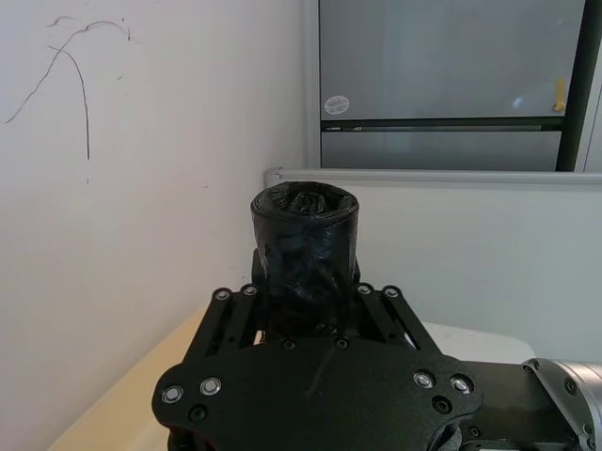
Of the two, the spot at pixel (11, 207) and the spot at pixel (419, 116), which is closest to the camera?
=> The spot at pixel (11, 207)
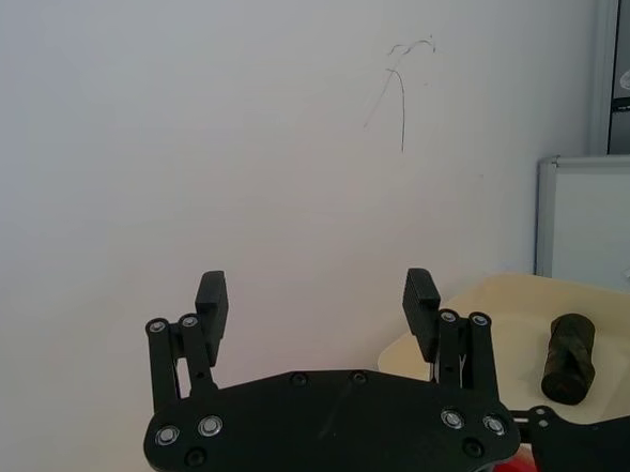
Of the two, the spot at pixel (152, 55) and the spot at pixel (563, 112), which is closest to the camera?
=> The spot at pixel (152, 55)
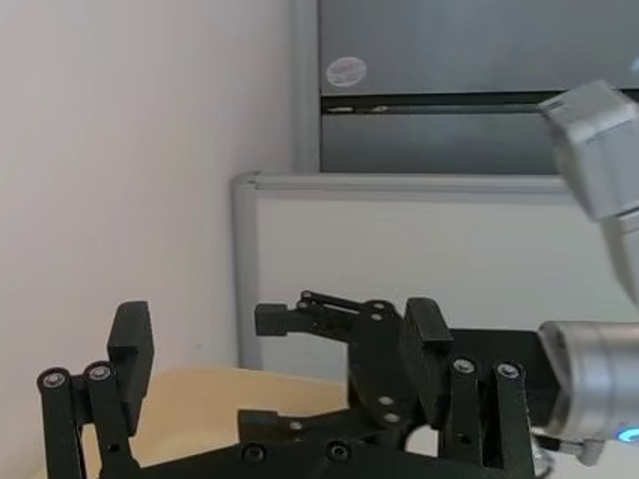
Of the two, the spot at pixel (335, 371) and the spot at pixel (94, 318), which is closest to the camera?
=> The spot at pixel (94, 318)
